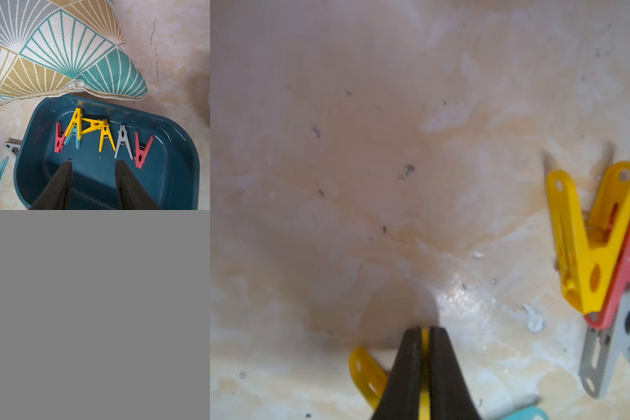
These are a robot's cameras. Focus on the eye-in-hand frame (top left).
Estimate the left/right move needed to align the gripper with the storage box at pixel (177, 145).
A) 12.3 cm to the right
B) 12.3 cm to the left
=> A
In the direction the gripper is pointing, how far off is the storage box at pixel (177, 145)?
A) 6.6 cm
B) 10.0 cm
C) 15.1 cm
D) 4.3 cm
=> A
